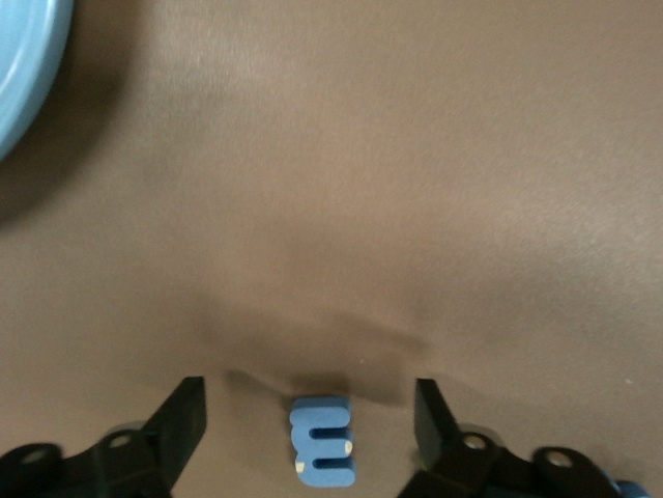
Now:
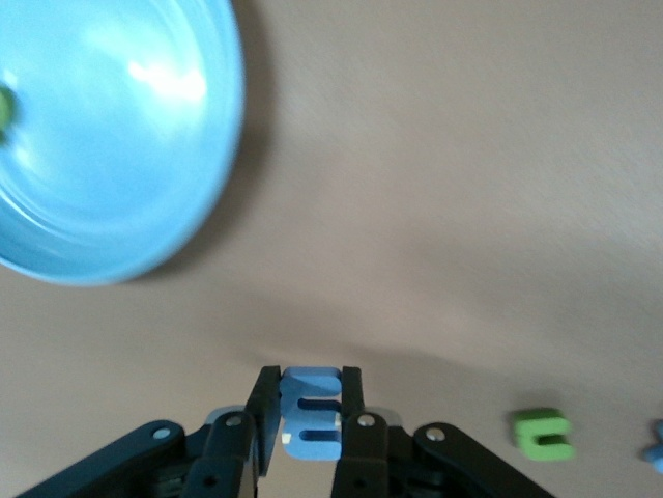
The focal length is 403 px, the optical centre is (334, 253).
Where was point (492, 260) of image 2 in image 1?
[412, 259]
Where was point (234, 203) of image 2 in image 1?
[78, 144]
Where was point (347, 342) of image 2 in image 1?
[219, 347]
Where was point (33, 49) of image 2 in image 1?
out of view
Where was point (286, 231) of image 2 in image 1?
[147, 191]
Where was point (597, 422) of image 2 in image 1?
hidden
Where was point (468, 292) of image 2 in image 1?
[378, 296]
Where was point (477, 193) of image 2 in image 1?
[401, 168]
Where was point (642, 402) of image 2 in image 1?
[567, 446]
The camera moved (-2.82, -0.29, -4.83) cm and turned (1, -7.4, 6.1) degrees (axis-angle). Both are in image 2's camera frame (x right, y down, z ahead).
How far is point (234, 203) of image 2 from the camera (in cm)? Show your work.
Match in image 1: (78, 144)
Lens distortion: small
With the camera's turn undone = (78, 144) rotated by (-1, 7.4, -6.1) degrees = (138, 182)
Parallax in x = 138 - 234 = -96 px
Pixels from centre = 138 - 334 = -196 px
Depth = (focal length * move right - pixels from centre * move ahead) / parallax = (403 * (-2.82) - (-196) * (-4.83)) / (-96) = (-1136.46 - 946.68) / (-96) = -2083.14 / (-96) = 21.7 cm
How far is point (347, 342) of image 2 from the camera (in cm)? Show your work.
Match in image 1: (219, 347)
Lens distortion: small
With the camera's turn undone = (219, 347) rotated by (-1, 7.4, -6.1) degrees = (284, 361)
Parallax in x = 284 - 347 = -63 px
Pixels from centre = 284 - 334 = -50 px
Depth = (focal length * move right - pixels from centre * move ahead) / parallax = (403 * (-2.82) - (-50) * (-4.83)) / (-63) = (-1136.46 - 241.5) / (-63) = -1377.96 / (-63) = 21.9 cm
